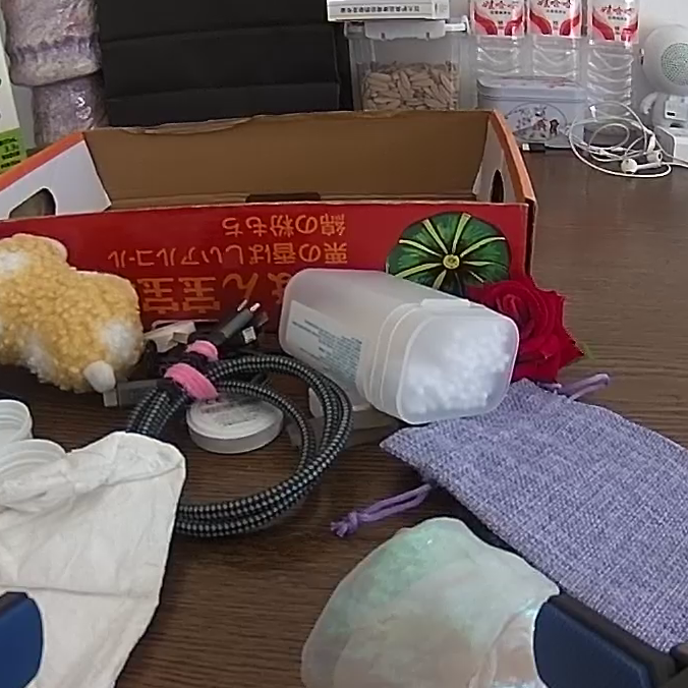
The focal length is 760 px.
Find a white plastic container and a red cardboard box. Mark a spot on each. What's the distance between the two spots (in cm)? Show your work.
White plastic container: pixel (427, 354), depth: about 28.3 cm
Red cardboard box: pixel (207, 217), depth: about 35.7 cm
Gap in the image plane: about 11.8 cm
Depth gap = 35.7 - 28.3 = 7.4 cm
Total distance = sqrt(gap in the image plane^2 + depth gap^2) = sqrt(11.8^2 + 7.4^2) = 13.9 cm
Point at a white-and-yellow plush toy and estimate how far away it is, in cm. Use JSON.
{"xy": [14, 304], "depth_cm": 32.8}
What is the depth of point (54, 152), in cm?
53.1
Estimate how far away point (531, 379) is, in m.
0.324
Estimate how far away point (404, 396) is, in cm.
28.5
